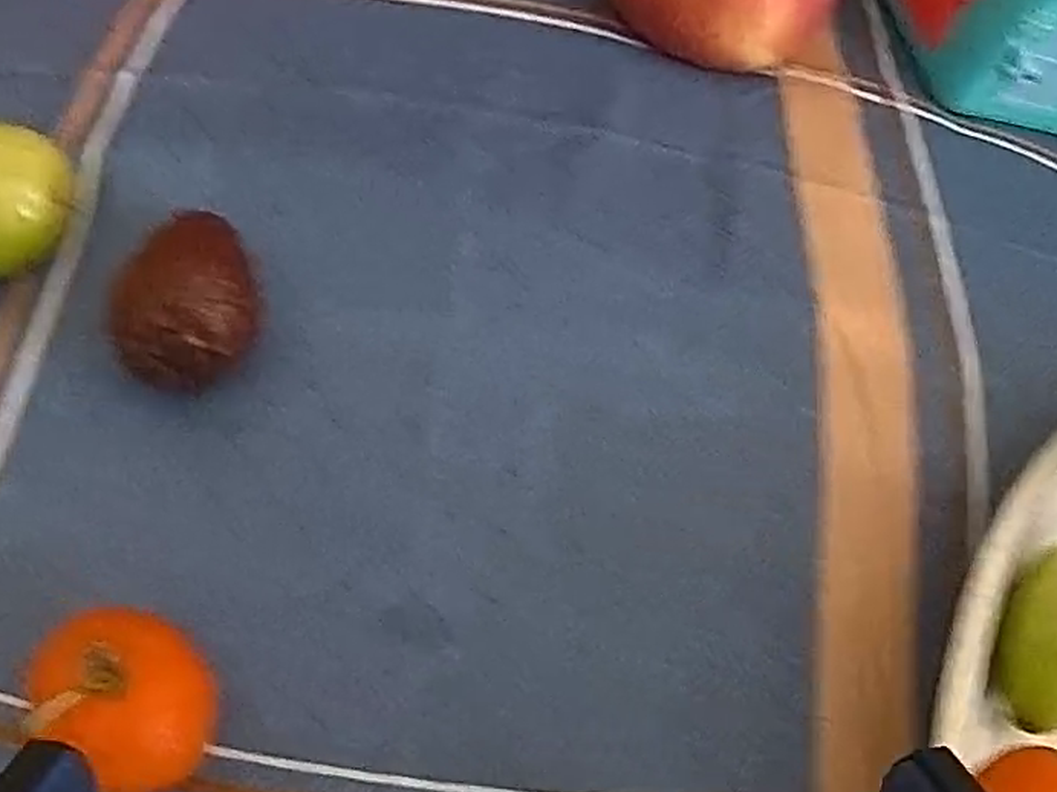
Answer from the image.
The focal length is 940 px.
distance from camera to the teal box near (1019, 20)?
Answer:
9.2 in.
Before the grasp: does the dark wrinkled fruit near (187, 297) fit within a 3 in grip aperture? Return a boolean.
Answer:
True
Taking depth into account, what's the distance between the teal box near (1019, 20) and the dark wrinkled fruit near (187, 297)?
Answer:
10.1 in.
